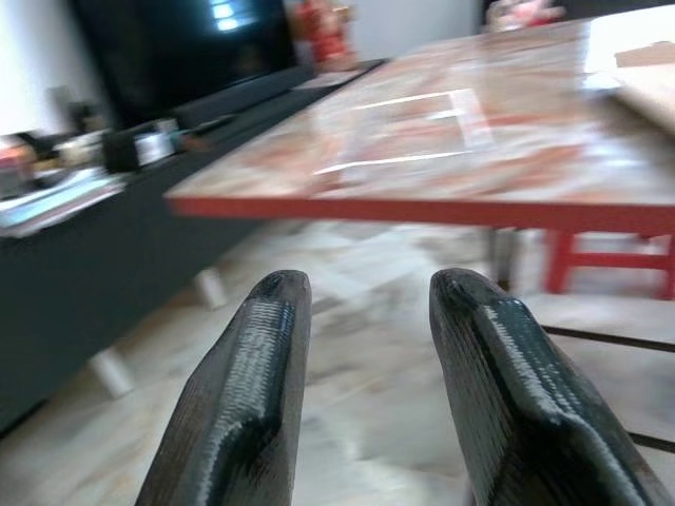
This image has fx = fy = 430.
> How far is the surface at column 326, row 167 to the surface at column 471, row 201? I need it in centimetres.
13.3 cm
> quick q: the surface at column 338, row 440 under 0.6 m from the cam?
no
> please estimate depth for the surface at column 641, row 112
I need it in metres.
0.338 m
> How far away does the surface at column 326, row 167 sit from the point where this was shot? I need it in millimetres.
348 mm
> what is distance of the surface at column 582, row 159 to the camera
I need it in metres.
0.280 m
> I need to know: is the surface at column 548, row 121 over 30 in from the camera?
no
